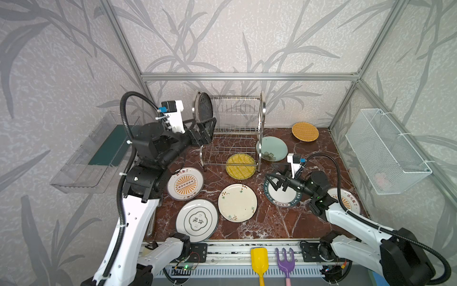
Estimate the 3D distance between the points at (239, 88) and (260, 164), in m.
0.47
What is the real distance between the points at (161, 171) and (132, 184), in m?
0.07
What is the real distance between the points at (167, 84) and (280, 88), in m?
0.67
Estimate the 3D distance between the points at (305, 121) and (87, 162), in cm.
123.1
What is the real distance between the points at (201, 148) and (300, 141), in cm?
65.2
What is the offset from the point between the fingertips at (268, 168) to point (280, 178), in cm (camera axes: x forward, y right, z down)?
-8.7, 3.0, 2.3
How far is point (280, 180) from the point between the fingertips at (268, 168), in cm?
9.8
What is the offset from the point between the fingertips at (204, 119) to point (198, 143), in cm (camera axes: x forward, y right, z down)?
-7.8, -0.1, 7.9
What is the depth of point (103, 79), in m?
0.74
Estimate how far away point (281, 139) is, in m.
1.15
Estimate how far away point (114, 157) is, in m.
0.62
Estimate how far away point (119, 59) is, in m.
0.83
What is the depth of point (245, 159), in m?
1.07
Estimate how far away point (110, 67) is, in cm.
77.6
